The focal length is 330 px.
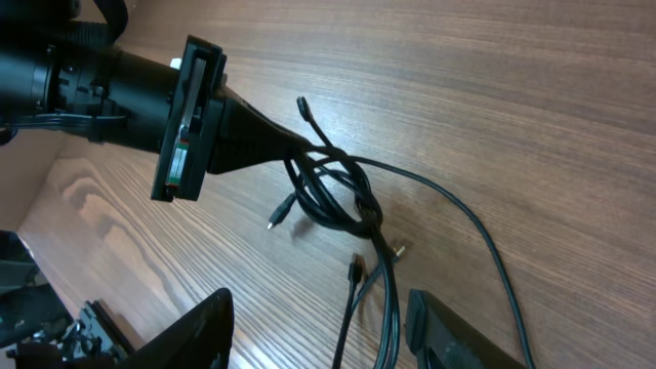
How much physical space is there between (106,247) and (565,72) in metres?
0.725

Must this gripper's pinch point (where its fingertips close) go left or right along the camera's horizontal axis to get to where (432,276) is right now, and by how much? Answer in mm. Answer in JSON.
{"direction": "right", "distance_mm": 108}

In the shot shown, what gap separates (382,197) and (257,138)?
0.650 feet

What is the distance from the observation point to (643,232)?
268 mm

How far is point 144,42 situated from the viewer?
0.736m

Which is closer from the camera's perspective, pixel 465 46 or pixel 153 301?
pixel 465 46

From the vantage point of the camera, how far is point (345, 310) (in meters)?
0.363

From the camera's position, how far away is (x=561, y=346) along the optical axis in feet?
0.890

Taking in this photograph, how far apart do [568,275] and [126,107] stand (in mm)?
356

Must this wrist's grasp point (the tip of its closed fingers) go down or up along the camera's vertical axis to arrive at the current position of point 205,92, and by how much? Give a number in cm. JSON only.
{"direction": "up", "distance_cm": 8.9}

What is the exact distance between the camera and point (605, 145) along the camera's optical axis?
0.295 metres

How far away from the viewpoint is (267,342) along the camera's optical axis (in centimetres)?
39.6

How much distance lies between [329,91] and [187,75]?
0.951ft

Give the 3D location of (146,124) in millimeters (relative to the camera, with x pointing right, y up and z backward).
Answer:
(-104, 34, -192)

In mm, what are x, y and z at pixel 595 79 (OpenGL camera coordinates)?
(257, 99, -312)

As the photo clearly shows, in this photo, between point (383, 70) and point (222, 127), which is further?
point (383, 70)

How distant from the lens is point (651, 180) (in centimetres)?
27.4

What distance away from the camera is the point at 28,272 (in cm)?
189.4

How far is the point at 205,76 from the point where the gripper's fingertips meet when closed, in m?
0.154

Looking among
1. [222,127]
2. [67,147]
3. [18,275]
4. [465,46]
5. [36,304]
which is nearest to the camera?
[222,127]

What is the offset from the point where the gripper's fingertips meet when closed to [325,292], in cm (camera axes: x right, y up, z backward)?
(0.1, -8.9, -28.5)

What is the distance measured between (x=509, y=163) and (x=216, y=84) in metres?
0.281

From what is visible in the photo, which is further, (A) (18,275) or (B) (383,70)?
(A) (18,275)

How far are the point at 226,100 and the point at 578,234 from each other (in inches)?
12.13

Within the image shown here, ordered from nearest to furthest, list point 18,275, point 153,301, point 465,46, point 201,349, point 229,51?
point 201,349, point 465,46, point 153,301, point 229,51, point 18,275

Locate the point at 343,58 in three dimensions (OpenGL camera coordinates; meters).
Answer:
(0.027, 0.173, -0.459)

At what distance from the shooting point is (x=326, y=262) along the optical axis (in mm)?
389
